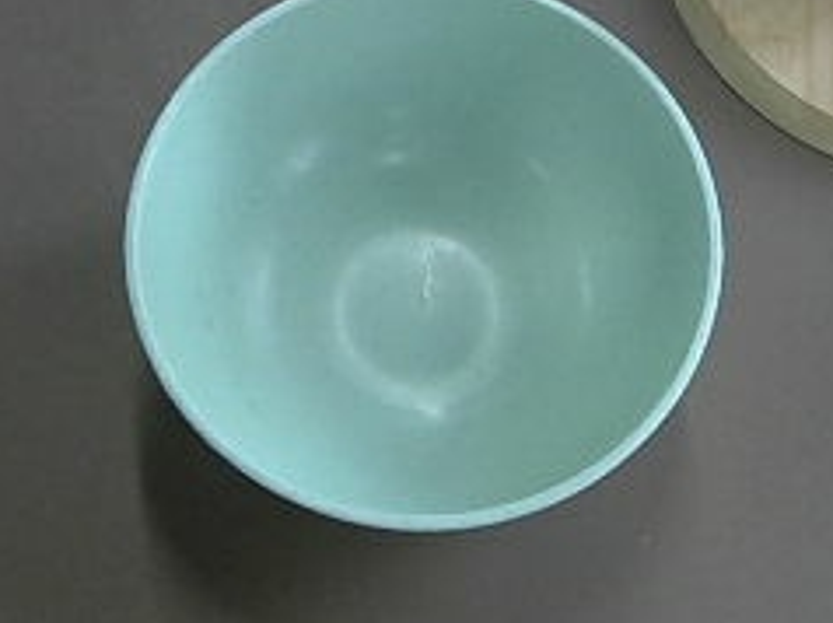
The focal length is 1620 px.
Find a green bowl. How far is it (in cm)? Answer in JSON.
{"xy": [421, 229], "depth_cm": 40.9}
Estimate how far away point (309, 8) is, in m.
0.382
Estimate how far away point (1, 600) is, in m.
0.384
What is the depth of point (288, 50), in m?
0.384
